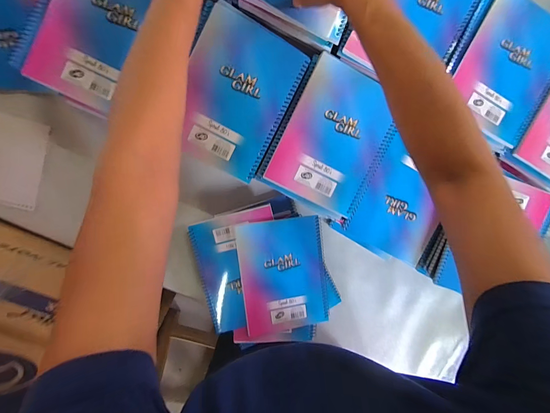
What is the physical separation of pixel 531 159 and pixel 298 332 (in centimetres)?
49.7

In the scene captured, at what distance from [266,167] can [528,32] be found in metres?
0.457

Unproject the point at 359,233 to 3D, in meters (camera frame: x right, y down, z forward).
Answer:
(0.136, 0.044, 0.459)

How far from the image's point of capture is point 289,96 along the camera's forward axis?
0.409 meters

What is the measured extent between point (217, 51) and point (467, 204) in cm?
35.1

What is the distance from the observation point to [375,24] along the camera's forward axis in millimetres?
282

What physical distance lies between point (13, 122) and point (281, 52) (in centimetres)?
44.7

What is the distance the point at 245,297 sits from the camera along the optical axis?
496 mm

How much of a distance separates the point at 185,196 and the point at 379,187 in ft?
1.087

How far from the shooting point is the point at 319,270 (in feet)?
1.683

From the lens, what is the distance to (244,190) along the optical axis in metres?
0.528

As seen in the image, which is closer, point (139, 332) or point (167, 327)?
point (139, 332)

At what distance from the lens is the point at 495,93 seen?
1.457 ft

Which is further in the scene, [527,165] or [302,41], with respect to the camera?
[527,165]

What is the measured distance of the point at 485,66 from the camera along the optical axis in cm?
44.2

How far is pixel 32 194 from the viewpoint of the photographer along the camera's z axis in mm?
484

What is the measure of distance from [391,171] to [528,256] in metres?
0.255

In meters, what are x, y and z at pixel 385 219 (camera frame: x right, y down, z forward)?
(0.176, 0.021, 0.454)

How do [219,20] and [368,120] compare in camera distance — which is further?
[368,120]

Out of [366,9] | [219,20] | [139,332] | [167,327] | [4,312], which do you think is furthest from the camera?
[167,327]

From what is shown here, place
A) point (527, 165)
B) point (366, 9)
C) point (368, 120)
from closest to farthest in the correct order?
1. point (366, 9)
2. point (368, 120)
3. point (527, 165)

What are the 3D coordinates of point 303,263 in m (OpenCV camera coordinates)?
(0.051, 0.101, 0.505)

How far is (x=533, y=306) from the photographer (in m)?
0.199
